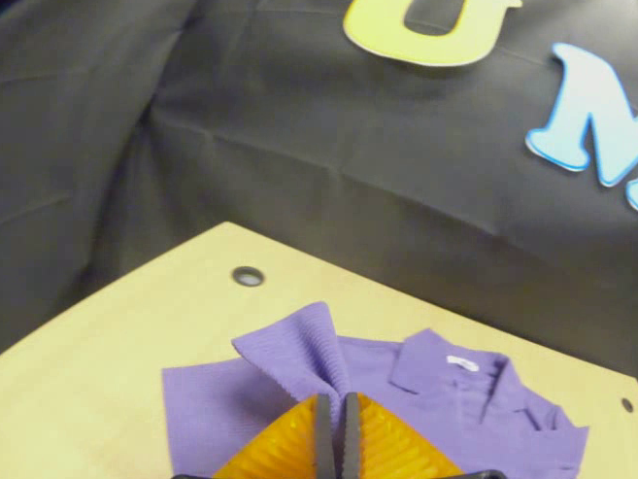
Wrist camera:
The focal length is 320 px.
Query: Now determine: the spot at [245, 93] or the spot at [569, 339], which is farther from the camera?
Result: the spot at [245, 93]
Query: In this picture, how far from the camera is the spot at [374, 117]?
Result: roughly 56.7 cm
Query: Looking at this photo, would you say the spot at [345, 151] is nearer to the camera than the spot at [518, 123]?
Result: no
